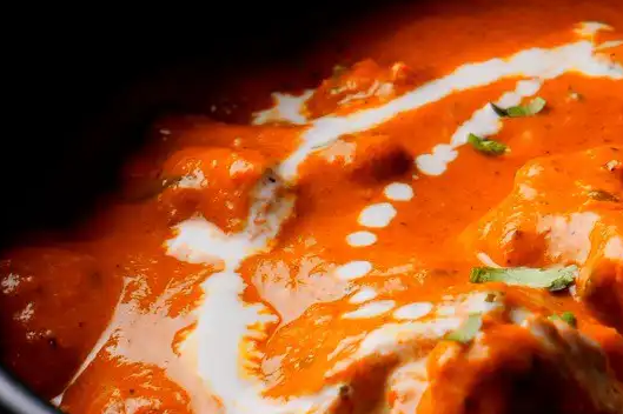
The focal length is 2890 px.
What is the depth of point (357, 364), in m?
0.339
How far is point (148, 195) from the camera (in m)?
0.389
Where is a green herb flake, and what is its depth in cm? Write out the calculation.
Location: (527, 278)
Opposite edges: (470, 275), (572, 278)
Size in the image = √((572 − 470)² + (278 − 275)²) = 102 px
Real size ≈ 1.3 cm
Distance = focal length × real size / size in the image = 2890 × 1.3 / 102 = 36.8 cm
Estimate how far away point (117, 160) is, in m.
0.401
